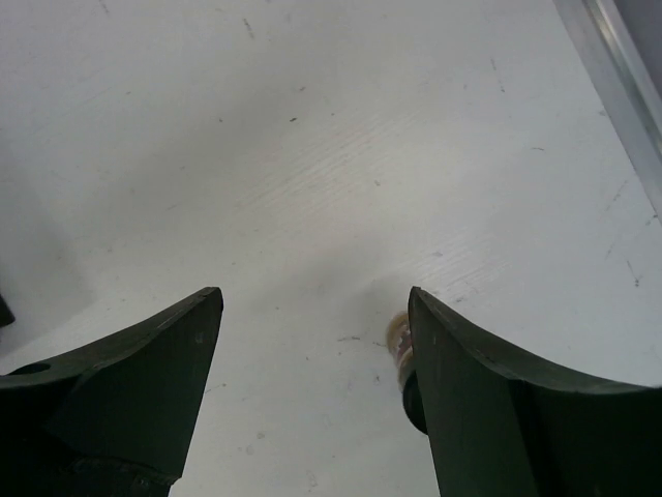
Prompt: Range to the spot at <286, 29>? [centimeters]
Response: Estimated at 27.7 cm.

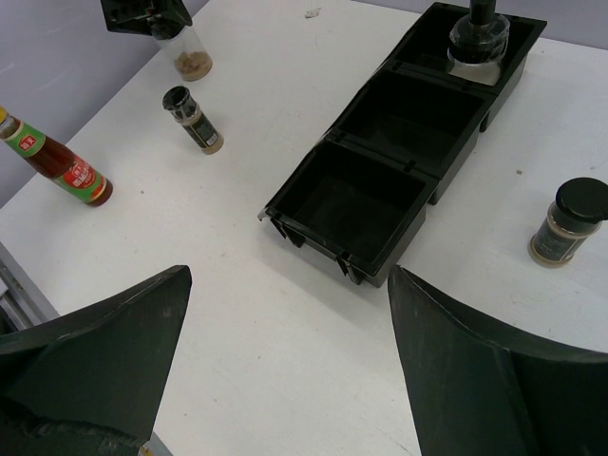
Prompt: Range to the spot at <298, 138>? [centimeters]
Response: Estimated at 54.7 cm.

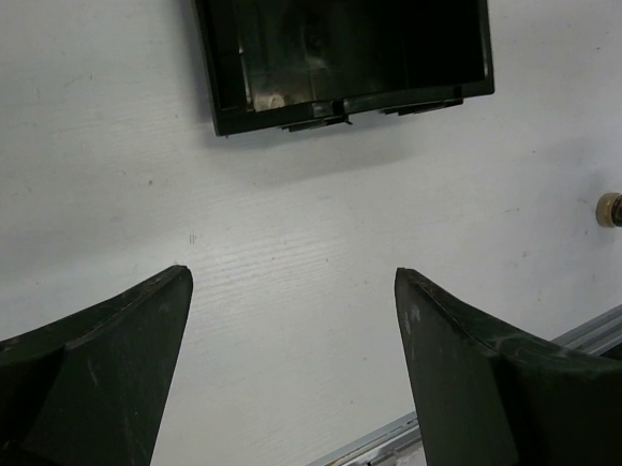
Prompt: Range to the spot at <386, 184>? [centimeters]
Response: Estimated at 34.4 cm.

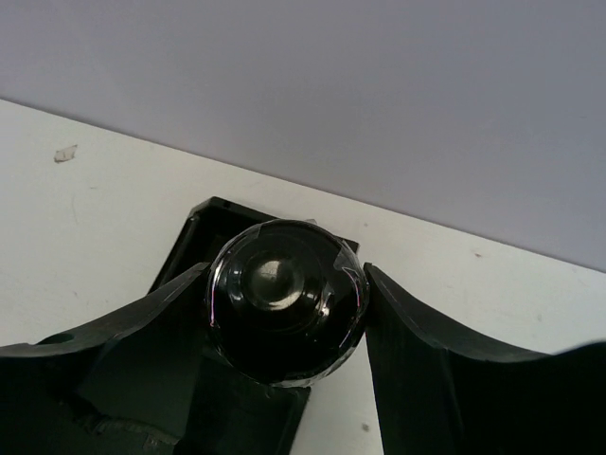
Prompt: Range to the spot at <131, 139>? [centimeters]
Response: Estimated at 47.2 cm.

